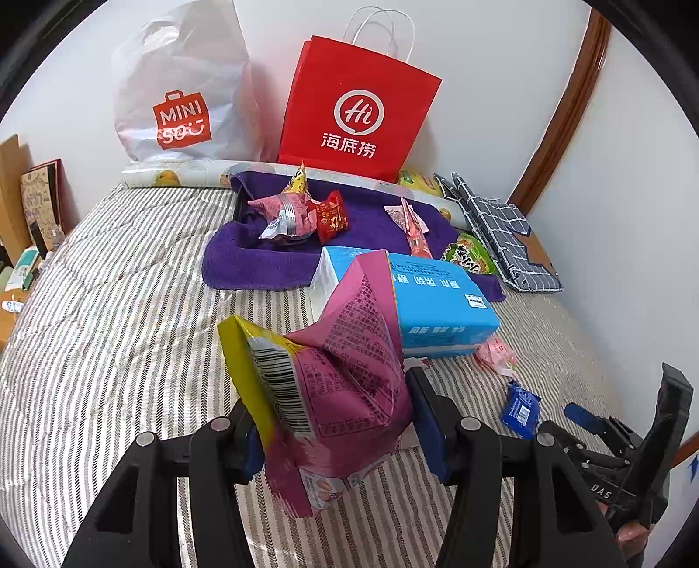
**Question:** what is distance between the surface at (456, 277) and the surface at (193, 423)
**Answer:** 24.4 cm.

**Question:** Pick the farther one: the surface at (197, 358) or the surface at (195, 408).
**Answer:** The surface at (197, 358).

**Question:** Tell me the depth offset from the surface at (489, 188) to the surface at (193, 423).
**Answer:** -49.9 cm.

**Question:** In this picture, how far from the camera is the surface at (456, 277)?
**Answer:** 23.6 cm.

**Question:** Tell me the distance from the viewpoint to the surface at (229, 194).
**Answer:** 35.0 cm.

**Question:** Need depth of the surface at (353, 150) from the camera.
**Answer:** 41.3 cm.

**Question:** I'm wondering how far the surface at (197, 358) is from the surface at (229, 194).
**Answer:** 27.8 cm.

